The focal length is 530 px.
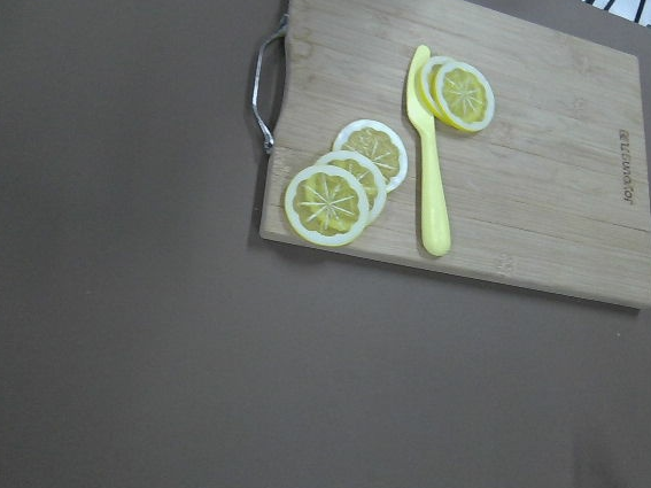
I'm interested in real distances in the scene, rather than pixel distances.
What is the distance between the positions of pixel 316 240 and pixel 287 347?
75 mm

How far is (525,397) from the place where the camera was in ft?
1.32

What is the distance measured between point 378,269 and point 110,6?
27.2cm

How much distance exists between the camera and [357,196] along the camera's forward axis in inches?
14.70

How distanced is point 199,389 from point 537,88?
0.37 meters

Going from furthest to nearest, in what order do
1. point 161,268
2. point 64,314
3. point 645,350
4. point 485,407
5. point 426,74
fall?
point 645,350, point 426,74, point 485,407, point 161,268, point 64,314

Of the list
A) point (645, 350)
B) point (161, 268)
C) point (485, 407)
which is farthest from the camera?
point (645, 350)

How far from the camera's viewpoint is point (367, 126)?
398mm

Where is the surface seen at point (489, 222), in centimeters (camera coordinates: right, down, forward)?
(12.6, -1.7, 41.3)

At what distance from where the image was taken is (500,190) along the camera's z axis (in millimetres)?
423

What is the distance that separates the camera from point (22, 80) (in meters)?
0.35

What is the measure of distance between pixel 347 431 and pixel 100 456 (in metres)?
0.15

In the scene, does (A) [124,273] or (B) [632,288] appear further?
(B) [632,288]

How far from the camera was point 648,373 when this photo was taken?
0.44 metres

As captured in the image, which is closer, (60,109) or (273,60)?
(60,109)

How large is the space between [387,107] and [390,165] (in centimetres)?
5.1

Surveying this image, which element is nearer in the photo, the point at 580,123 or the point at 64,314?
the point at 64,314

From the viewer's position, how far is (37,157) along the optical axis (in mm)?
344

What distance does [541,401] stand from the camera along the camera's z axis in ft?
1.33

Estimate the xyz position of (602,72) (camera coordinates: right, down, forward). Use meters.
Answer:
(0.252, -0.156, 0.491)

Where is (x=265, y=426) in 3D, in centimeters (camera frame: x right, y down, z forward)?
(-3.9, 11.8, 34.3)

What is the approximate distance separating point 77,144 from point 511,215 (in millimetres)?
321

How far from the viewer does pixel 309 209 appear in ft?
1.20
